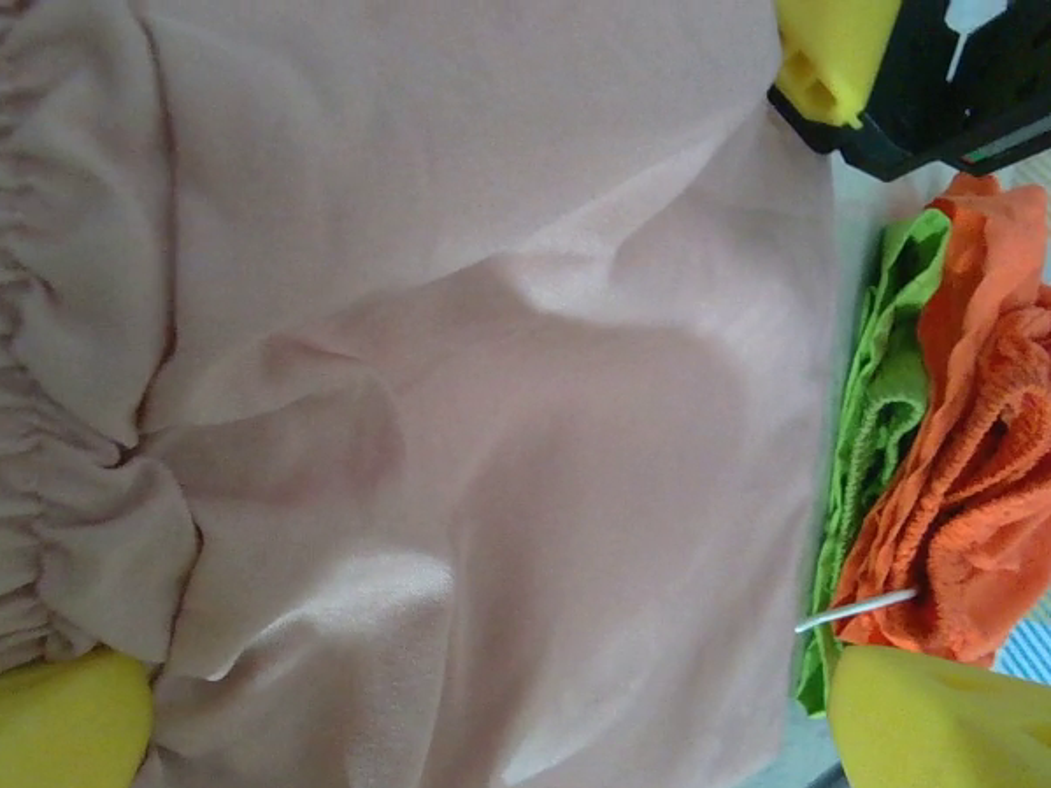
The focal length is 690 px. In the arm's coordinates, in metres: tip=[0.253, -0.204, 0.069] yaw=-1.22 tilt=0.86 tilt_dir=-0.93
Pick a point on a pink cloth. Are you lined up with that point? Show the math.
Pink cloth: at (455, 439)
Where the gripper would land if lowered straight down: (315, 595)
Gap right in the image: about 0.045 m
Gap up in the image: about 0.016 m
Image right, in the arm's axes = (cos(yaw), sin(yaw)) = (cos(-1.22), sin(-1.22)) = (0.344, -0.939)
Image up, in the arm's axes = (-sin(yaw), cos(yaw)) = (0.939, 0.344)
Move = gap right * image right + gap up * image up = 0.045 * (0.344, -0.939) + 0.016 * (0.939, 0.344) = (0.031, -0.037) m
Goal = tip + move = (0.253, -0.204) + (0.031, -0.037) = (0.284, -0.241) m
Distance to move = sqrt(0.031^2 + (-0.037)^2) = 0.048 m
Lined up (within 0.02 m)? 0.048 >= 0.02, so no
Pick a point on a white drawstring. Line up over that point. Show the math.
White drawstring: at (858, 609)
Where the gripper would land if lowered straight down: (315, 595)
Gap right in the image: about 0.303 m
Gap up in the image: about -0.120 m
Image right, in the arm's axes = (cos(yaw), sin(yaw)) = (cos(-1.22), sin(-1.22)) = (0.344, -0.939)
Image up, in the arm's axes = (-sin(yaw), cos(yaw)) = (0.939, 0.344)
Move = gap right * image right + gap up * image up = 0.303 * (0.344, -0.939) + (-0.120) * (0.939, 0.344) = (-0.008, -0.326) m
Goal = tip + move = (0.253, -0.204) + (-0.008, -0.326) = (0.245, -0.530) m
Distance to move = sqrt((-0.008)^2 + (-0.326)^2) = 0.326 m
Lined up to begin with (within 0.02 m)? 0.326 >= 0.02, so no
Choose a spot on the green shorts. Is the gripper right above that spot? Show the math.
Green shorts: at (867, 422)
Where the gripper would land if lowered straight down: (315, 595)
Gap right in the image: about 0.329 m
Gap up in the image: about -0.028 m (as if seen from straight overhead; perspective puts the point's pixel above the landing spot)
Image right, in the arm's axes = (cos(yaw), sin(yaw)) = (cos(-1.22), sin(-1.22)) = (0.344, -0.939)
Image up, in the arm's axes = (-sin(yaw), cos(yaw)) = (0.939, 0.344)
Move = gap right * image right + gap up * image up = 0.329 * (0.344, -0.939) + (-0.028) * (0.939, 0.344) = (0.087, -0.319) m
Goal = tip + move = (0.253, -0.204) + (0.087, -0.319) = (0.340, -0.523) m
Distance to move = sqrt(0.087^2 + (-0.319)^2) = 0.331 m
Lined up (within 0.02 m)? 0.331 >= 0.02, so no
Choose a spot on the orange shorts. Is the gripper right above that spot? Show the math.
Orange shorts: at (981, 439)
Where the gripper would land if lowered straight down: (315, 595)
Gap right in the image: about 0.370 m
Gap up in the image: about -0.039 m (as if seen from straight overhead; perspective puts the point's pixel above the landing spot)
Image right, in the arm's axes = (cos(yaw), sin(yaw)) = (cos(-1.22), sin(-1.22)) = (0.344, -0.939)
Image up, in the arm's axes = (-sin(yaw), cos(yaw)) = (0.939, 0.344)
Move = gap right * image right + gap up * image up = 0.370 * (0.344, -0.939) + (-0.039) * (0.939, 0.344) = (0.091, -0.361) m
Goal = tip + move = (0.253, -0.204) + (0.091, -0.361) = (0.344, -0.565) m
Distance to move = sqrt(0.091^2 + (-0.361)^2) = 0.372 m
Lined up (within 0.02 m)? 0.372 >= 0.02, so no
